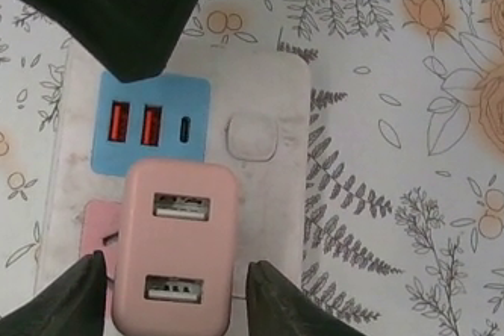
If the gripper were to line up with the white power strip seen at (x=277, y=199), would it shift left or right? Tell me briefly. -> From what I can see, right.
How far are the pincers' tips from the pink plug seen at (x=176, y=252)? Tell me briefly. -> About 0.022 m.
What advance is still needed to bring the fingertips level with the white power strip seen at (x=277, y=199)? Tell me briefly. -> Approximately 0.034 m.
